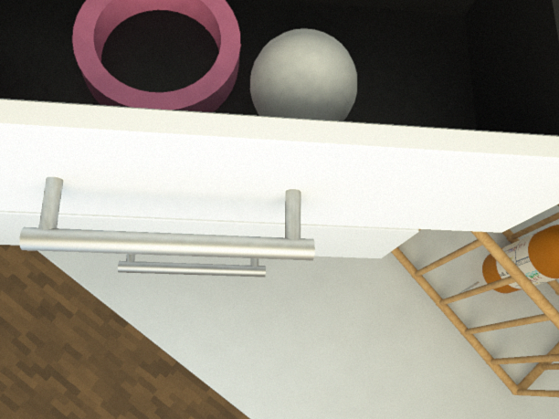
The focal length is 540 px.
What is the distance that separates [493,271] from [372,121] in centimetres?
45.1

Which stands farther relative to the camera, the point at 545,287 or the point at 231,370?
the point at 545,287

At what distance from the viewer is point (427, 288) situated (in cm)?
72.2

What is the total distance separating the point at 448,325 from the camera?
72.3 centimetres

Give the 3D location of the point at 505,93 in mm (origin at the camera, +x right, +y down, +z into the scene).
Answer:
(138, -71, 330)

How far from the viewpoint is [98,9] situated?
0.330 meters

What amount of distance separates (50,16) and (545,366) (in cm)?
68.6

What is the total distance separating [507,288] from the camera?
72.1cm

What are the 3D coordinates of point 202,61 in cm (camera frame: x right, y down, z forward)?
(-5.1, -9.7, 35.5)

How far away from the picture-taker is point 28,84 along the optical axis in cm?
33.6

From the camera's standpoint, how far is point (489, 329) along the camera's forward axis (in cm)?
65.0

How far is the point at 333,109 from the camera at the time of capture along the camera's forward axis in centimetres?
30.2

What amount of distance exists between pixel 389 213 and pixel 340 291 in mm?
424

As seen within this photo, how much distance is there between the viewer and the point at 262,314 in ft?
2.288

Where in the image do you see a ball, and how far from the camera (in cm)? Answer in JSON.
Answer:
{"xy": [304, 78], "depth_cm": 29.1}

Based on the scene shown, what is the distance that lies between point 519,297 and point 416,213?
0.521 metres

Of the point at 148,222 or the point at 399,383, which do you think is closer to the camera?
the point at 148,222
